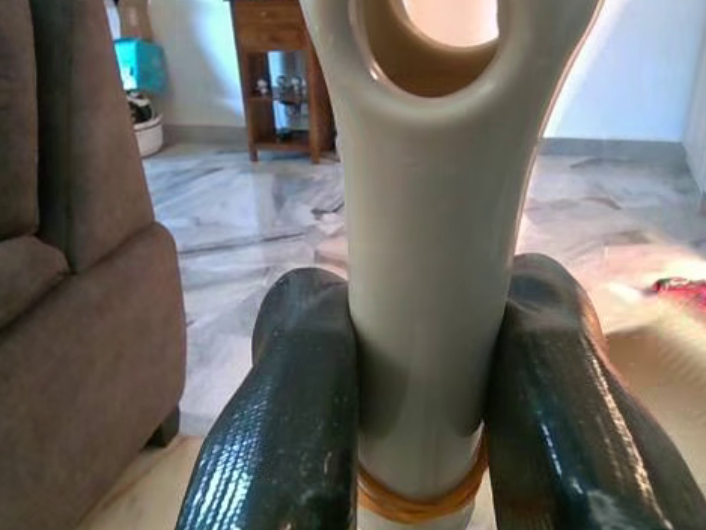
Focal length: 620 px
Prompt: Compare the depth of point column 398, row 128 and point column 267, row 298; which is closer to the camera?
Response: Point column 398, row 128.

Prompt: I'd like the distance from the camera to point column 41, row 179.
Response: 82.2 cm.

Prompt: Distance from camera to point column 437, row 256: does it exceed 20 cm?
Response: No.

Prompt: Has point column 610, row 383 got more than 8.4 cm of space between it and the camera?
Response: No.

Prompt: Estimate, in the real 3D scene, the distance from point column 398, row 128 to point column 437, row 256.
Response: 1.5 cm.

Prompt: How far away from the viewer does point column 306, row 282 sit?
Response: 9.6 cm.

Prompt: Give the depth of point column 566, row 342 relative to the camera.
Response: 7.3 cm.

